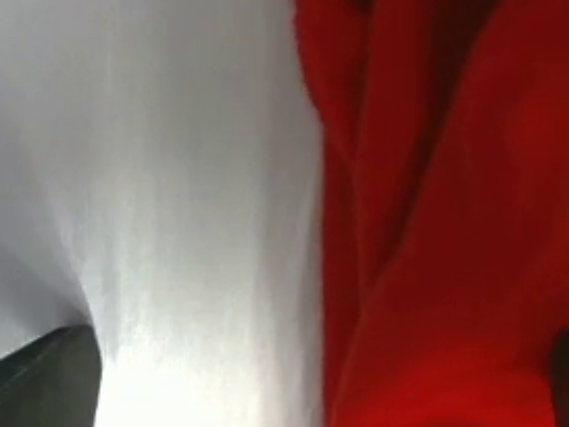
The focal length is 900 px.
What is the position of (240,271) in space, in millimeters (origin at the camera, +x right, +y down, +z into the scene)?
(-7, 10, 150)

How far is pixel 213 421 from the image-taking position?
170mm

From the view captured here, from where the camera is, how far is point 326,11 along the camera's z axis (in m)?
0.119

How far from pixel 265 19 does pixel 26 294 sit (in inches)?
2.27

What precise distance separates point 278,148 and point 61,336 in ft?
0.142

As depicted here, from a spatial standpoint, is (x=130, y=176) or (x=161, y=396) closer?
(x=130, y=176)

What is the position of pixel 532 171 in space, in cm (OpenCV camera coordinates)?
(3.5, -0.6, 12.6)

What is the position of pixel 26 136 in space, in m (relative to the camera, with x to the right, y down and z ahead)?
(-0.035, -0.011, 0.127)

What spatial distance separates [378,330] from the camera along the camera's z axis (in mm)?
140

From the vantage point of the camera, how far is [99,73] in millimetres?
123

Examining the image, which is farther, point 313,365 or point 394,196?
point 313,365

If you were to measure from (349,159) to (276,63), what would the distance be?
17 mm

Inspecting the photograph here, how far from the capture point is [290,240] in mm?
148

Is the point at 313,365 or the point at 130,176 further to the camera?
the point at 313,365

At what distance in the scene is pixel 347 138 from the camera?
0.418 feet

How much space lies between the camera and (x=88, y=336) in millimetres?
143

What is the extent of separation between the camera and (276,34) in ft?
0.412

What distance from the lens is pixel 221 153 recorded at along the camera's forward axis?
0.135m

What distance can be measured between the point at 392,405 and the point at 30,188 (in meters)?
0.069

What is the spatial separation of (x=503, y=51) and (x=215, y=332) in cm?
7.0
